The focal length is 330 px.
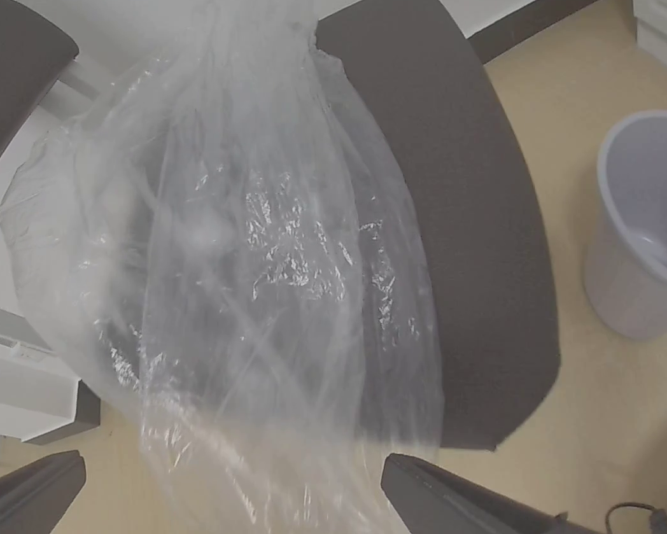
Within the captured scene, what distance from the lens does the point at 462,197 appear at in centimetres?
16.5

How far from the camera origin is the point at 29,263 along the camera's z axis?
142 mm

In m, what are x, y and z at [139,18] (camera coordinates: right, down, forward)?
(-0.310, -0.467, 0.447)

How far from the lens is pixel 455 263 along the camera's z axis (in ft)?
0.495

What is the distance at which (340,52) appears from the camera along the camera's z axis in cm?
27.3

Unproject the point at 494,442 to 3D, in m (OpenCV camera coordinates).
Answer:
(0.069, 0.067, 0.123)

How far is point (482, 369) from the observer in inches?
5.00

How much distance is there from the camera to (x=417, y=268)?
0.154 meters

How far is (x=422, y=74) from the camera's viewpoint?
0.218 meters

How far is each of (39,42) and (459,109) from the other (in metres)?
0.445

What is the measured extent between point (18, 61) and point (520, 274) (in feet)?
1.580

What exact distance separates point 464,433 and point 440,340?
0.038m

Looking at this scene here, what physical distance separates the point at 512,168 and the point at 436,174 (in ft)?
0.130

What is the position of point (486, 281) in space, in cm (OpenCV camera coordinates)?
(6.6, 0.5, 14.2)

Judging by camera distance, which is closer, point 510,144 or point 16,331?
point 510,144

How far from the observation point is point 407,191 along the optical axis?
178mm

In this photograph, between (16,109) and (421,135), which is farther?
(16,109)

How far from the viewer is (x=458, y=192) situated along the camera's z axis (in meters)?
0.167

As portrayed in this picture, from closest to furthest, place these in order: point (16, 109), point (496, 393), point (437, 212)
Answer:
point (496, 393)
point (437, 212)
point (16, 109)

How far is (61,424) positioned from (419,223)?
1220 millimetres

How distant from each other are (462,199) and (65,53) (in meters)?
0.467

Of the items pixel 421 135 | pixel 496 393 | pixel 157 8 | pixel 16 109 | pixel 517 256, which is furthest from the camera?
pixel 157 8

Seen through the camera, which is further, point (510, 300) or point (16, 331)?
point (16, 331)
